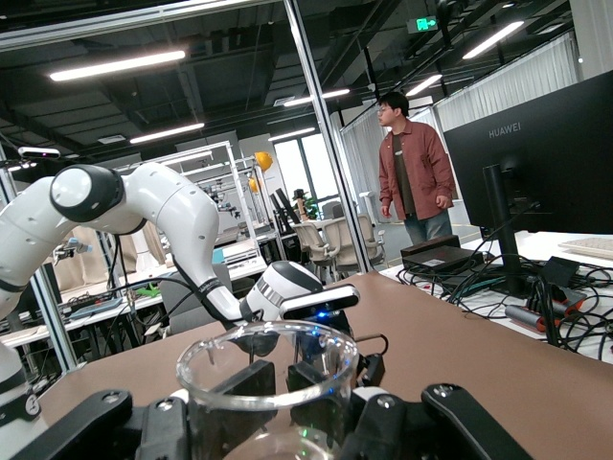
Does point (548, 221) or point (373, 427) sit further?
point (548, 221)

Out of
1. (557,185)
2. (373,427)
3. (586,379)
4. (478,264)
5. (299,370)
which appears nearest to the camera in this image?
(373,427)

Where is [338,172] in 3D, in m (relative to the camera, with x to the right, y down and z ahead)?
(0.118, -0.236, 1.472)

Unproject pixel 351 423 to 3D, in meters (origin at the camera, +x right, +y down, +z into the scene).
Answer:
(0.013, 0.058, 0.112)

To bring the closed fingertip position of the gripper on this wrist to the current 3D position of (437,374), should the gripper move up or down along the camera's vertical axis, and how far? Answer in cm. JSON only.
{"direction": "down", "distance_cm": 19.7}

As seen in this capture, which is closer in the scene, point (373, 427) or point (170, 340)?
point (373, 427)

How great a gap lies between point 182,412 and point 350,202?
4.597 feet

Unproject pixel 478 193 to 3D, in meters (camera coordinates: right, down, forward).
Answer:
(0.501, -0.113, 1.089)

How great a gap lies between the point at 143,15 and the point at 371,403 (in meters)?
1.56

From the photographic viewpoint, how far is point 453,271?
1.15 meters

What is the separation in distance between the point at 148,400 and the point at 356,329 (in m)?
0.54

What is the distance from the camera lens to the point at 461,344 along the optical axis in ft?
2.45

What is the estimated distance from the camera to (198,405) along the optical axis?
10.5 cm

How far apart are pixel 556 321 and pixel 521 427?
12.83 inches

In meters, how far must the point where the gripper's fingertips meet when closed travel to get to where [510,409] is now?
0.51

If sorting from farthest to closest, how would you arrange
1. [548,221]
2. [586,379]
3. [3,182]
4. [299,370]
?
[3,182]
[548,221]
[586,379]
[299,370]

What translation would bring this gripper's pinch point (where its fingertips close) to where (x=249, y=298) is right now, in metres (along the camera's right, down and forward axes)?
(-0.082, 0.045, 0.418)

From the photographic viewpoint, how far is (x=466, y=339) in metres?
0.76

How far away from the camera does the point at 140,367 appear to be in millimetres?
1132

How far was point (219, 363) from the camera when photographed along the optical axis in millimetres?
132

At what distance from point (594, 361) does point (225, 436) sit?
0.69m

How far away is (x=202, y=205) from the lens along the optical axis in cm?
57.4

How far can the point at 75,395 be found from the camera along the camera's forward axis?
1.06 meters

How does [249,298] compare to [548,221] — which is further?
[548,221]

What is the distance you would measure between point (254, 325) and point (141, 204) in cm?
50.4

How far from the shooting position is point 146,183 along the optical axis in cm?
58.0

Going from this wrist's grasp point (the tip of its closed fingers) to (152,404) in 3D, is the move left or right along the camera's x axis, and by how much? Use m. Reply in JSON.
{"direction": "left", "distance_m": 0.037}
